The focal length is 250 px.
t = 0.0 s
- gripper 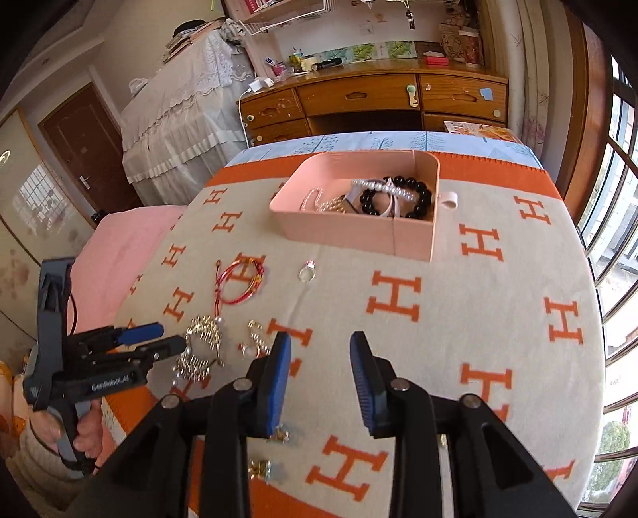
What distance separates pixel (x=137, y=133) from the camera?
Around 1.282 m.
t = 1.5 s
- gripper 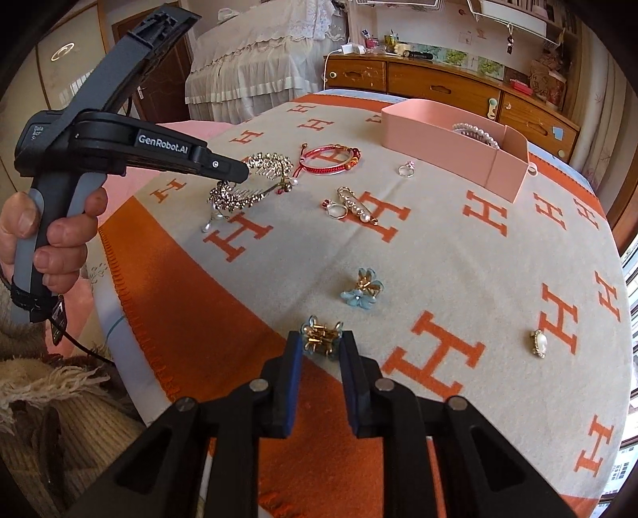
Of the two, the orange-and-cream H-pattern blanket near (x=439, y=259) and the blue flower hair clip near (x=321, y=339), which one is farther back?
The orange-and-cream H-pattern blanket.
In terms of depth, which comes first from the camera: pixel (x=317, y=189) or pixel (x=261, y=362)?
Pixel (x=261, y=362).
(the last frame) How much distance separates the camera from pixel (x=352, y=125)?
Around 0.312 m.
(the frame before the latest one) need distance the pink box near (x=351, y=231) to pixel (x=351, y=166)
Around 0.132 m.
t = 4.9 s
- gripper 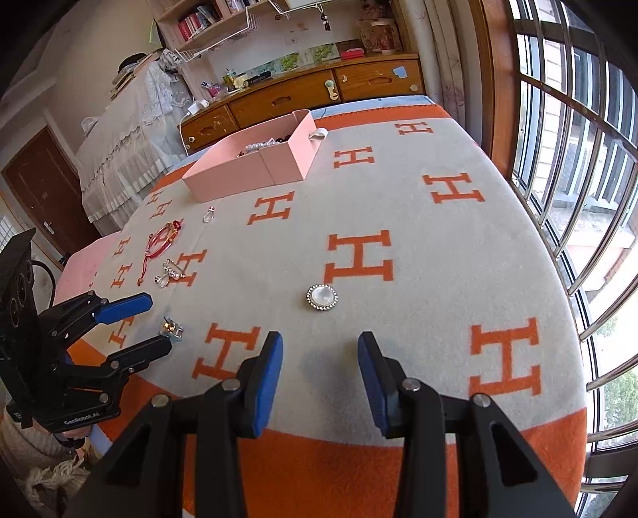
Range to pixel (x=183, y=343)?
Around 0.168 m.
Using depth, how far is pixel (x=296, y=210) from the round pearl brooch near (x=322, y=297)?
Around 0.105 m.
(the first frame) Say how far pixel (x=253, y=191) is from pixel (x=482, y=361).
Around 0.403 m.
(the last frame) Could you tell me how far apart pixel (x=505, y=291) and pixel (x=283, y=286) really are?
Around 0.149 m.
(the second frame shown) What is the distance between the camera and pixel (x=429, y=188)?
Around 0.206 m.
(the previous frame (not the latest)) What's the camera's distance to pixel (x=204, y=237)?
Around 0.197 m.
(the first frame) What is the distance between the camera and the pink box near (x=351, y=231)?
Around 0.232 m.
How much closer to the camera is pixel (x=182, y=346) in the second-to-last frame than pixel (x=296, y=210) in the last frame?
0.085 m.
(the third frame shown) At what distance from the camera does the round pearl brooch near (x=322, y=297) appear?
Around 0.152 m.
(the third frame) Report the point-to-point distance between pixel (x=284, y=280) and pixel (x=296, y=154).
Around 0.142 m.
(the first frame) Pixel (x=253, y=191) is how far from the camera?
Around 0.393 m.
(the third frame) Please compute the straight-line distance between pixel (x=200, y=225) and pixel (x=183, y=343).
Around 0.157 m.
